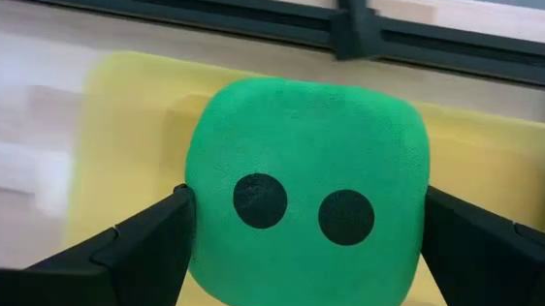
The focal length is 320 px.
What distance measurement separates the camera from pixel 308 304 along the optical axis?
10.0 centimetres

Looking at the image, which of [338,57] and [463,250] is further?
[338,57]

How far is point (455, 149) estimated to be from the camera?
18.2 centimetres

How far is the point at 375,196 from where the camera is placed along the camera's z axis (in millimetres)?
93

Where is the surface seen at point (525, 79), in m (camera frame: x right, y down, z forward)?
(0.137, -0.040, 0.165)

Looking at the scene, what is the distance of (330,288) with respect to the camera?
9.8 cm

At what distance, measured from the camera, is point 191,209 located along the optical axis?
0.10 m

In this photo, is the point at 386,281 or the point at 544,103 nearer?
the point at 386,281

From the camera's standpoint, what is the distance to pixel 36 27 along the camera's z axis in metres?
0.21

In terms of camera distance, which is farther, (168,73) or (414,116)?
(168,73)

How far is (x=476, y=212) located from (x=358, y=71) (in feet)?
0.42

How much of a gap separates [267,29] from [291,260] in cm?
13.2

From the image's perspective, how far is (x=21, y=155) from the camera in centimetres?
22.1

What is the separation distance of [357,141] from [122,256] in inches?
2.64

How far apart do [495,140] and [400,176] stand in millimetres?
128

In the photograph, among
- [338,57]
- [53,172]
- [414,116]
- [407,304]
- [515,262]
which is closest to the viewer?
[515,262]

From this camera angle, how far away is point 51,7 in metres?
0.21

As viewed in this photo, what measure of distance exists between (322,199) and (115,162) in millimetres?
167

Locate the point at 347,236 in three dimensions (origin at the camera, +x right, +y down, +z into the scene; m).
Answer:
(0.023, 0.025, 0.095)

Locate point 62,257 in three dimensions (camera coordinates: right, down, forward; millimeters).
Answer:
(-41, 20, 63)

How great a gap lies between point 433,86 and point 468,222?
0.436 ft

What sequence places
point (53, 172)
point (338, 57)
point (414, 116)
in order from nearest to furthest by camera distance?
point (414, 116) → point (338, 57) → point (53, 172)

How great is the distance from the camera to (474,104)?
0.598ft
